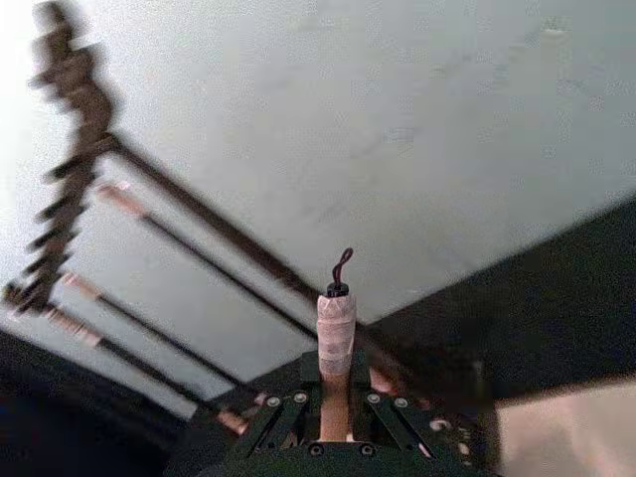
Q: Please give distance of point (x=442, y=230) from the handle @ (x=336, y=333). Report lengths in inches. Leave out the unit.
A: 11.2
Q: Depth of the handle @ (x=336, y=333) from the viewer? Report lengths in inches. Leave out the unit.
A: 5.8
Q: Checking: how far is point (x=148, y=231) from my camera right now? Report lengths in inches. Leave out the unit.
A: 20.8
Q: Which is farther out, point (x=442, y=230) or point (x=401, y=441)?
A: point (x=442, y=230)
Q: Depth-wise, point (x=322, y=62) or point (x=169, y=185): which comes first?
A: point (x=169, y=185)
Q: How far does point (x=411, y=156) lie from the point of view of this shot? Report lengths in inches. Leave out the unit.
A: 13.9
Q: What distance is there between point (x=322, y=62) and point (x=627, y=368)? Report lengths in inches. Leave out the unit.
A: 12.0
